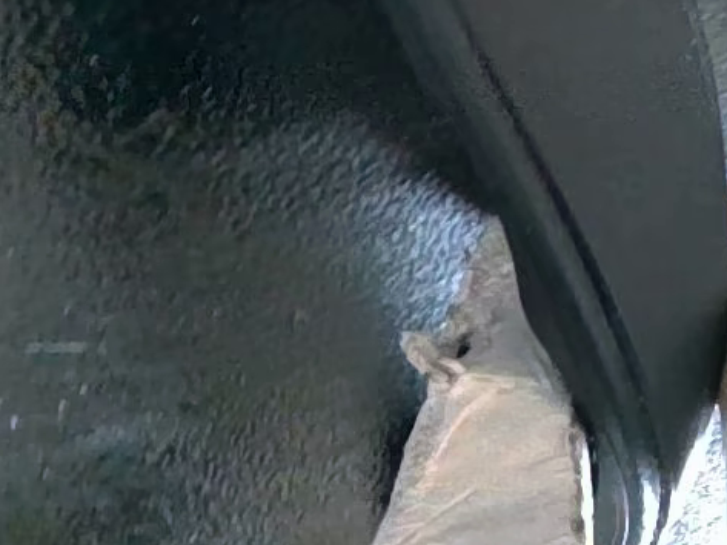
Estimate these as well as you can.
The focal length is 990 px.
the spot at (96,165) camera range (cm) = 26.0
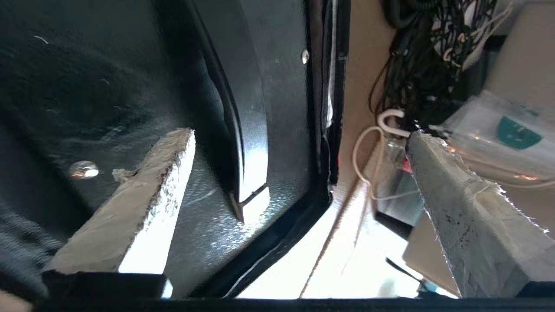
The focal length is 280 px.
the spot at (93,24) camera range (cm) = 21.4
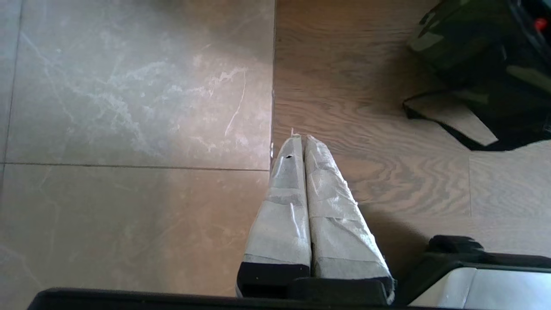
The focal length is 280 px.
the spot at (372,193) camera range (cm) = 61.3
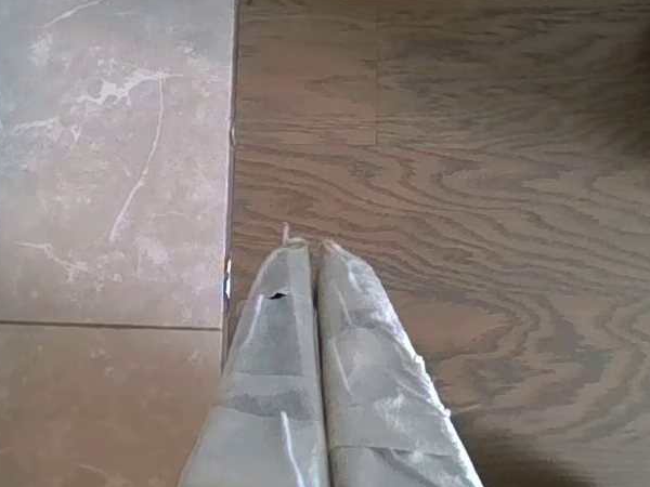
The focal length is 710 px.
the spot at (77,481) camera range (cm) = 56.6
